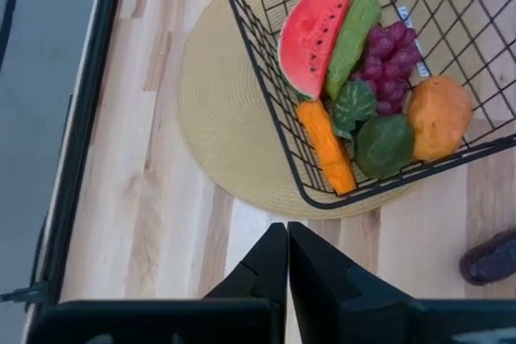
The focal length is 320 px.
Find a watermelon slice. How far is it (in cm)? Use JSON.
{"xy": [312, 25], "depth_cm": 36.3}
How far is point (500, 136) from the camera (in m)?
0.35
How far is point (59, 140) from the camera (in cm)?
152.3
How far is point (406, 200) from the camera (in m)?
0.36
